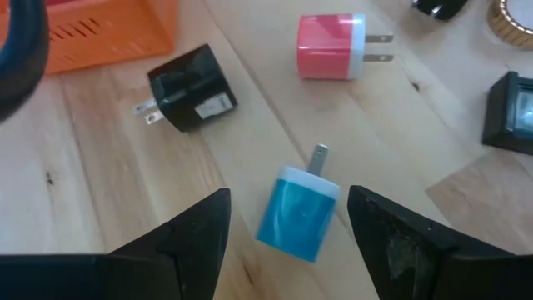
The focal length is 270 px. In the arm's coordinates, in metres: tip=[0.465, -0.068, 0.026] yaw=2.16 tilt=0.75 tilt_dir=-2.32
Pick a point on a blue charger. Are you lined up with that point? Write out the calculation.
Blue charger: at (297, 211)
Spot straight below the gripper: (294, 201)
Offset right in the picture ≈ 0.001 m
Offset up in the picture ≈ -0.004 m
Picture right, in the arm's axes = (cos(yaw), sin(yaw)) = (cos(2.16), sin(2.16)) = (-0.556, 0.831)
Picture up, in the arm's axes = (-sin(yaw), cos(yaw)) = (-0.831, -0.556)
Move = offset right × picture right + offset up × picture up = 0.001 × (-0.556, 0.831) + (-0.004) × (-0.831, -0.556) = (0.003, 0.003) m
Target = tip + move = (0.465, -0.068) + (0.003, 0.003) = (0.468, -0.065) m
Length of the move = √(0.003² + 0.003²) = 0.004 m
Lined up (within 0.02 m)? 0.004 < 0.02, so yes
